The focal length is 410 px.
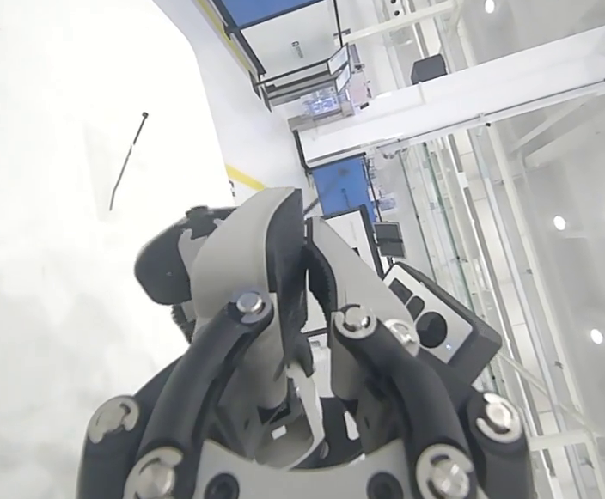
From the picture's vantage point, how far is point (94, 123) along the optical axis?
36.4 cm

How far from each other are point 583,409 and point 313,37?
15.918ft

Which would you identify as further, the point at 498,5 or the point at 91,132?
the point at 498,5

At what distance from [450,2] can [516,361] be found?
4.44m

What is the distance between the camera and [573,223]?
12.642ft

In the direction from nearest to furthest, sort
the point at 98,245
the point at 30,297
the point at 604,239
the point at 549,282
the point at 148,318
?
the point at 30,297 < the point at 98,245 < the point at 148,318 < the point at 604,239 < the point at 549,282

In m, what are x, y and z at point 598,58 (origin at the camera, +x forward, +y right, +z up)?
(2.608, 2.086, 1.349)

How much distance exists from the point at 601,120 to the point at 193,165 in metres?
3.89

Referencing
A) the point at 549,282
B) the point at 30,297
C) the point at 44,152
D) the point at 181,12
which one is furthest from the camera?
the point at 549,282

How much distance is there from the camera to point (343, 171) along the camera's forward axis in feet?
14.01

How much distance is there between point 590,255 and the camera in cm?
372.6

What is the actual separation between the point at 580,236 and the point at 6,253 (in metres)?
4.61

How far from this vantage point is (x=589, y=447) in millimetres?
4246

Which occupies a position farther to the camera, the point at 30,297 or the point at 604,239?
the point at 604,239

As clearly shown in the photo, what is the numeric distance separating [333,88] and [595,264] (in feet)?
10.02

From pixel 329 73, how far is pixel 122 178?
371.3cm

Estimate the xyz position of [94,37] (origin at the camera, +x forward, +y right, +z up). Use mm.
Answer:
(389, -219, 223)

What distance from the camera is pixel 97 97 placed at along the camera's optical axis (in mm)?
375

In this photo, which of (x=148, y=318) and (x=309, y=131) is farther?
(x=309, y=131)

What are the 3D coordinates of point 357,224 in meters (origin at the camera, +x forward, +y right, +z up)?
(1.098, 0.158, 0.072)

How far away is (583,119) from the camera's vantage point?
11.073 feet

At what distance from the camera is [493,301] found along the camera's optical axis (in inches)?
200.21

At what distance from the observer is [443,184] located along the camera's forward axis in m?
5.03
